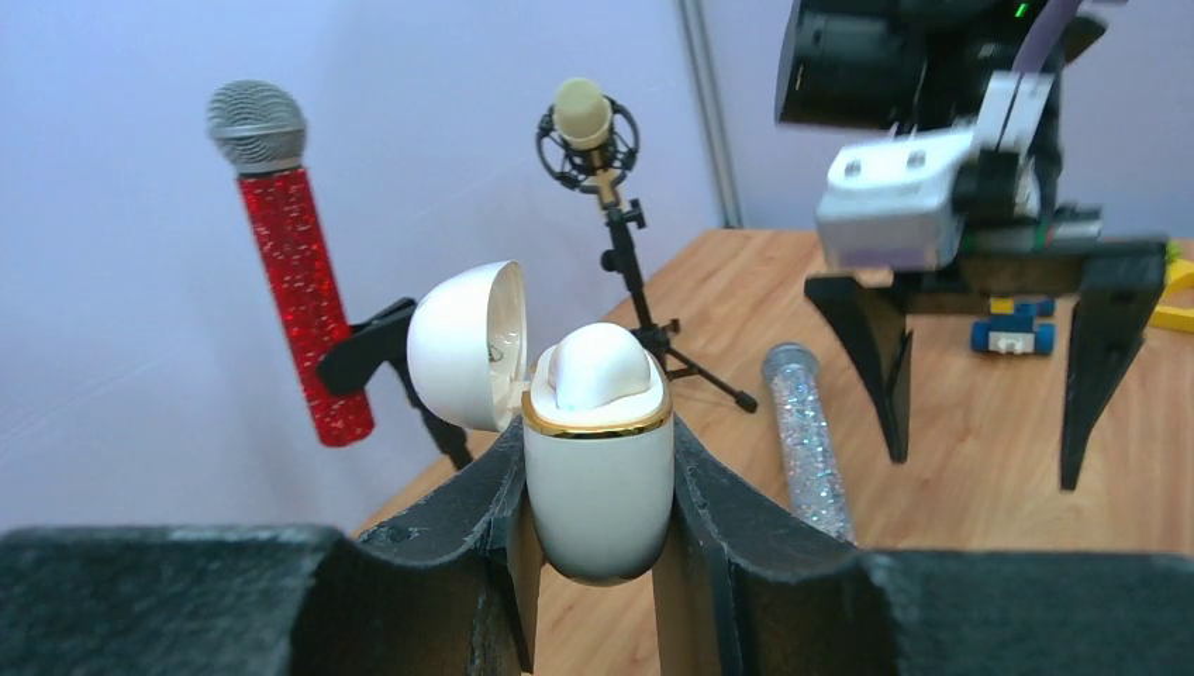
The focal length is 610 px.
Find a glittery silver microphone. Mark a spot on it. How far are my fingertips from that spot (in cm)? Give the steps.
Where the fingertips would meet: at (602, 415), depth ≈ 14.9 cm
Glittery silver microphone: at (789, 365), depth ≈ 54.6 cm
Forward = object depth - fingertip depth = 54.6 - 14.9 = 39.7 cm
Right of the fingertips ≈ 16.4 cm
Down from the fingertips ≈ 0.2 cm
Straight-line distance = sqrt(forward^2 + right^2 + down^2) = sqrt(39.7^2 + 16.4^2 + 0.2^2) = 43.0 cm
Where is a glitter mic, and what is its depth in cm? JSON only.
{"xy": [255, 116], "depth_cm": 32.7}
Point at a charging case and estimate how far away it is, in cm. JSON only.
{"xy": [599, 447], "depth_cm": 7.9}
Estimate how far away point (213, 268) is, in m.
0.480
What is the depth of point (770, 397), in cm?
58.3
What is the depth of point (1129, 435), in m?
0.433
